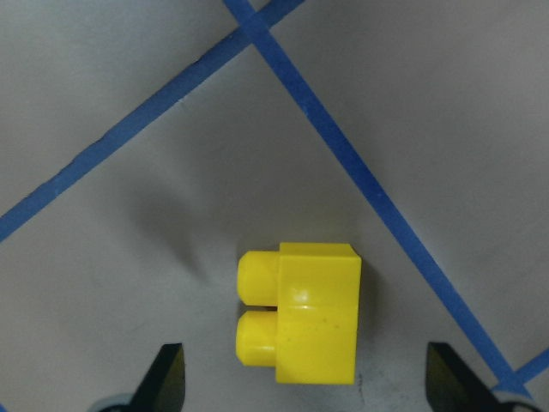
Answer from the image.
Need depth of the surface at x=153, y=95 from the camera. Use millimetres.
Its depth is about 197 millimetres.

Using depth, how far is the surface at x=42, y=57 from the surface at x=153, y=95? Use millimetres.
Around 57 millimetres.

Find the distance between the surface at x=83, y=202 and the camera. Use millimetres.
I'd estimate 204 millimetres.

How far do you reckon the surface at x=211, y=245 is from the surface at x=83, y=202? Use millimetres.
roughly 69 millimetres

